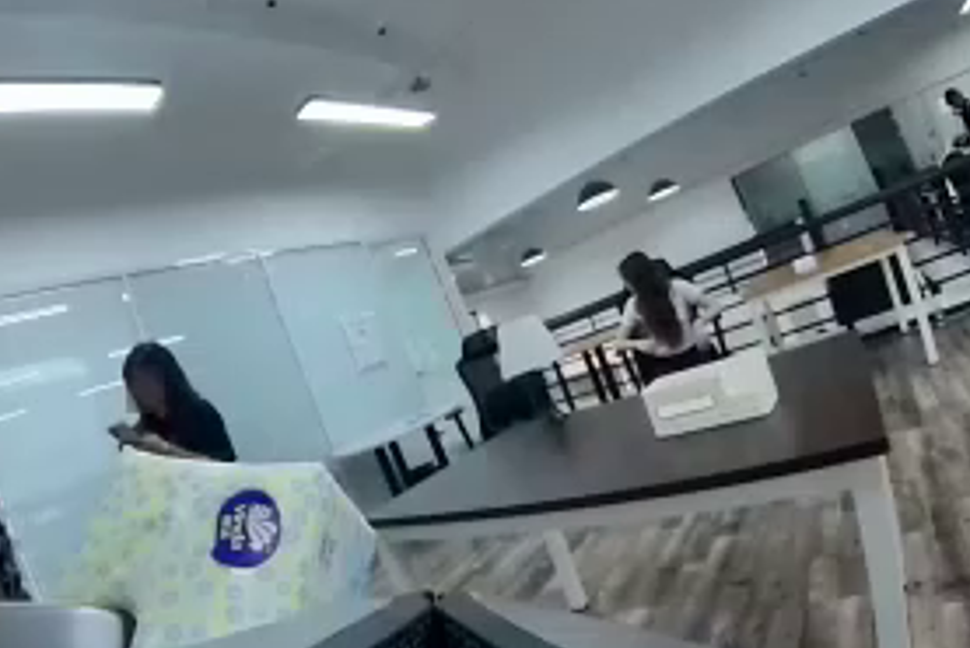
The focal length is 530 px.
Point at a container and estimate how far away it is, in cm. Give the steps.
Pixel: (712, 394)
Edges: (649, 413), (771, 379)
Size in the image = √((771 - 649)² + (413 - 379)²) = 127 px
Real size ≈ 24.4 cm
Depth = focal length × real size / size in the image = 530 × 24.4 / 127 = 101.8 cm
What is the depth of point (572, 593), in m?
1.84
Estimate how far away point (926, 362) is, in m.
2.36
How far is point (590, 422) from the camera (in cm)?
150.9
